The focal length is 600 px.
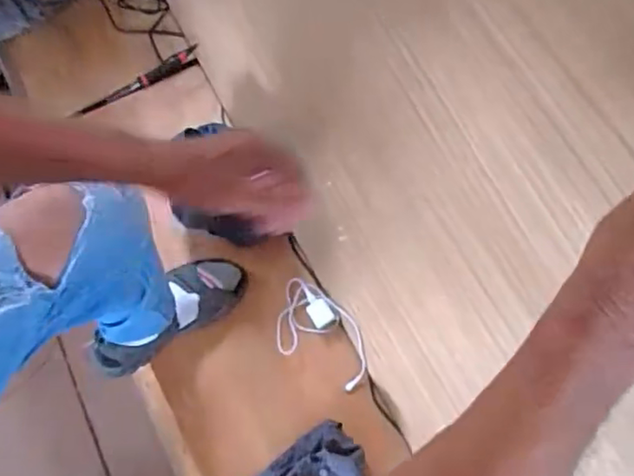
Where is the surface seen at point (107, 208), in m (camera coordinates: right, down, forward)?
(-0.200, -0.028, 0.569)

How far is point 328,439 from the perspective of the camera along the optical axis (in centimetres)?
95.9

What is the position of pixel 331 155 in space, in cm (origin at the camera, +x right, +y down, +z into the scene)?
(2.5, -14.1, 101.7)

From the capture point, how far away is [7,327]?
53.5cm

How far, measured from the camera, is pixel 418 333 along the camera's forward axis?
2.949 feet

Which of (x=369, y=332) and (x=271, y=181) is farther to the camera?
(x=369, y=332)

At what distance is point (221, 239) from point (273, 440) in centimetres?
36.2

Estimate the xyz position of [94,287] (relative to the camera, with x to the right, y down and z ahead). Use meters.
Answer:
(-0.225, 0.050, 0.606)

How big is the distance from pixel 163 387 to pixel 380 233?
493 mm

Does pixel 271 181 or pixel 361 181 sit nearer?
pixel 271 181

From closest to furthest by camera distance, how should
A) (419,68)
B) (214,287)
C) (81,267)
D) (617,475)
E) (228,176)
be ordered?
1. (228,176)
2. (81,267)
3. (617,475)
4. (419,68)
5. (214,287)

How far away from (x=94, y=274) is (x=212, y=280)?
18.09 inches

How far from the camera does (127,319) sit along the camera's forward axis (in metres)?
0.850

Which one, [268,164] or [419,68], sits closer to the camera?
[268,164]

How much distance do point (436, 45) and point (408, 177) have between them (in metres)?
0.182

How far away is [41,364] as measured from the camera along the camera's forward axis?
1.287 metres

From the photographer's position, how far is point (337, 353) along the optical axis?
104.5cm

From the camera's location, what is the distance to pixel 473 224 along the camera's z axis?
28.20 inches

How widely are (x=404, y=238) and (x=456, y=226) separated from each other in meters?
0.129

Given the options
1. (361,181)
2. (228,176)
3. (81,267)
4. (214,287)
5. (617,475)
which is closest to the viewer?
(228,176)

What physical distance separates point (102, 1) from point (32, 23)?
15.7cm

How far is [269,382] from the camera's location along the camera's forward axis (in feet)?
3.468

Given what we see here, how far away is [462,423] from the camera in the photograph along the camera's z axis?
301 mm
